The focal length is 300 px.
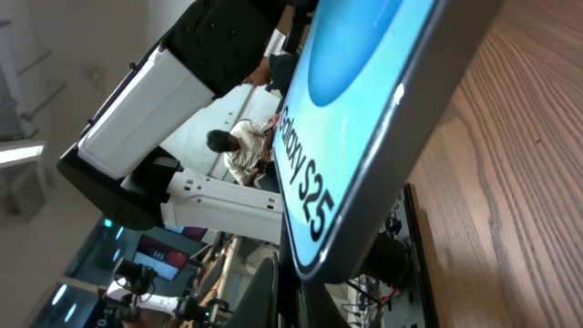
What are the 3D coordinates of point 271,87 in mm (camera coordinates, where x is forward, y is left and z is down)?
(1580, 89, -407)

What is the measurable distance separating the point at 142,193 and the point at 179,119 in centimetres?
12.6

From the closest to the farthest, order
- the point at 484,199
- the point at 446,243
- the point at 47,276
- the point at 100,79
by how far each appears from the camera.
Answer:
the point at 484,199 < the point at 446,243 < the point at 100,79 < the point at 47,276

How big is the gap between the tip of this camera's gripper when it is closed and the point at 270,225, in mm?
267

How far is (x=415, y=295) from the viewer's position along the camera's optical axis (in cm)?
36.9

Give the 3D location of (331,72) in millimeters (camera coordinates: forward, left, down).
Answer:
(64, -9, -20)

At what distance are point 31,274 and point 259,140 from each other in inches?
102.84

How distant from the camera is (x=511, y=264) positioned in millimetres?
307

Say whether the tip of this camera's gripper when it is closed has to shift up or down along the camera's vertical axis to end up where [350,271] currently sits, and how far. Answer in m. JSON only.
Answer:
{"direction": "up", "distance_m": 0.018}

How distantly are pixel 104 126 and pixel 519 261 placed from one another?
1.420 ft

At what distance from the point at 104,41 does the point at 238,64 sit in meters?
2.924

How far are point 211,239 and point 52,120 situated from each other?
2.238m

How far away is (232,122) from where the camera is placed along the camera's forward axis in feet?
9.457

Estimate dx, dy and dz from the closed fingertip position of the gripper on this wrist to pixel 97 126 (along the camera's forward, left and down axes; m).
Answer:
(0.182, 0.180, -0.070)

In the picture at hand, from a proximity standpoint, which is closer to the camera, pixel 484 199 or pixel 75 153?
pixel 75 153

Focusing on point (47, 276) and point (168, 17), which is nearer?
point (168, 17)

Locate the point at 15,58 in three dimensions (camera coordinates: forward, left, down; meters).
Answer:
(2.336, 2.174, -0.833)

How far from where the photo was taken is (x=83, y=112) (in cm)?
278.8

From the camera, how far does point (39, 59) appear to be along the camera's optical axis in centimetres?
250.9

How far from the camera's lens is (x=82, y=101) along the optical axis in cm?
274.1

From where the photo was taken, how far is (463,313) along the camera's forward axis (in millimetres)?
332

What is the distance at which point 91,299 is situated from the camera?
9.840 feet

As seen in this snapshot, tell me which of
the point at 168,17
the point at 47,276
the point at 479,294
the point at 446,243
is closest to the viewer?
the point at 479,294

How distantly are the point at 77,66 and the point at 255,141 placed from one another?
5.728 feet

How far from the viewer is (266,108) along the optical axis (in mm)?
2794

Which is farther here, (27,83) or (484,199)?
(27,83)

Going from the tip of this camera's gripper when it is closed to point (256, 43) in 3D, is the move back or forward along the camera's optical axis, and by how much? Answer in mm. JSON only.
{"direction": "forward", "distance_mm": 104}
